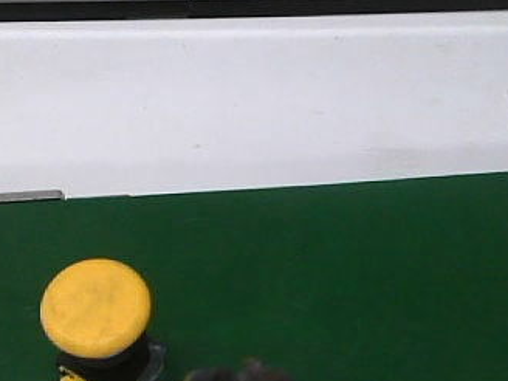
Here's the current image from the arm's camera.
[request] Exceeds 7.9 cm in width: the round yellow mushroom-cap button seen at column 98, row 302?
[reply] no
